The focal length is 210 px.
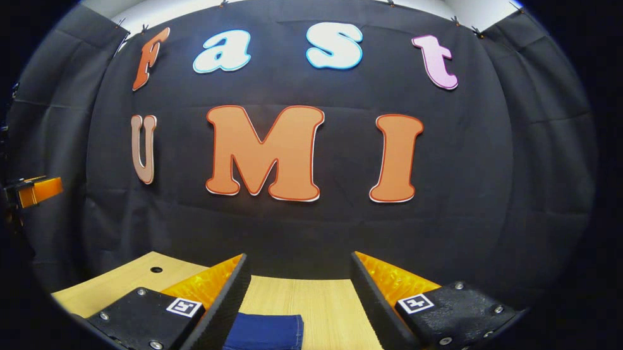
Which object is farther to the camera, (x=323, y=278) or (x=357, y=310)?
(x=323, y=278)

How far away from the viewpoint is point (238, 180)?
0.626m

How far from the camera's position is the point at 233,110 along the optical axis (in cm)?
58.3

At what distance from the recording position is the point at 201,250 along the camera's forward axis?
0.688 metres

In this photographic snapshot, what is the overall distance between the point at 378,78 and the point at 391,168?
32.2 cm

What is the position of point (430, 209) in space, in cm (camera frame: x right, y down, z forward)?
(41.3, 13.8, 61.2)

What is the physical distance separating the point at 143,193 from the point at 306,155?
726 mm

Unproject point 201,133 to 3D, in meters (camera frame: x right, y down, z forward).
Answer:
(-0.371, -0.158, 0.609)

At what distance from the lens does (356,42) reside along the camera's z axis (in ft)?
1.725

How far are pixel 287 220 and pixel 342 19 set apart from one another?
0.822 m

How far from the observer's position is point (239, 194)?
638 millimetres

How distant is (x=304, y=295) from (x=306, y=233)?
263 millimetres

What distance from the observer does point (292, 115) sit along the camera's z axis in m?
0.577

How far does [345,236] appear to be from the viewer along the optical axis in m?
0.643

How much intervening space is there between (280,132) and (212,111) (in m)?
0.252

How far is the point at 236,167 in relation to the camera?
2.038ft

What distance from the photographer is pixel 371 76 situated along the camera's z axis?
0.543 m

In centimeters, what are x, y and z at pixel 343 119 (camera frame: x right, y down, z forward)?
(9.6, -18.2, 57.4)

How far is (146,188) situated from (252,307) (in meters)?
0.676
